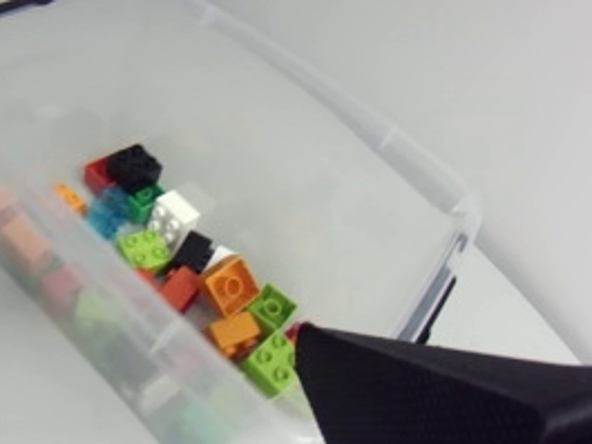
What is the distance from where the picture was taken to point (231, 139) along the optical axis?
1.145 ft

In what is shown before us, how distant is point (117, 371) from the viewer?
271mm

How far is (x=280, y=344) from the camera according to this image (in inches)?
12.63

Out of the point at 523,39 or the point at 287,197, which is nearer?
the point at 287,197

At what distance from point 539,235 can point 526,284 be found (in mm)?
62

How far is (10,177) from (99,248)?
0.053 m

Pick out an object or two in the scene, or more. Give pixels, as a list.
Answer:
- clear container (351, 126)

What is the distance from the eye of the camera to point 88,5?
0.292m

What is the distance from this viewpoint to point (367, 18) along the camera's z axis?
53.1 cm

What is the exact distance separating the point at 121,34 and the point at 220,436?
27.7 cm

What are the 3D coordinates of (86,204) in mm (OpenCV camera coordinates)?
(-164, -14, 376)

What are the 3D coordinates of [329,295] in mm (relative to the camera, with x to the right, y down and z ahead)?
(25, 52, 359)

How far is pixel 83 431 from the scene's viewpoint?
28.1 cm

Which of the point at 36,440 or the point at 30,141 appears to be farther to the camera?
the point at 30,141

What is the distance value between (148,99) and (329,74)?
0.288 m

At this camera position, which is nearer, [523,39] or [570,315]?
[523,39]

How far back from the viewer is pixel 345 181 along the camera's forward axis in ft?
1.031

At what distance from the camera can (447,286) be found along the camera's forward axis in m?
0.238
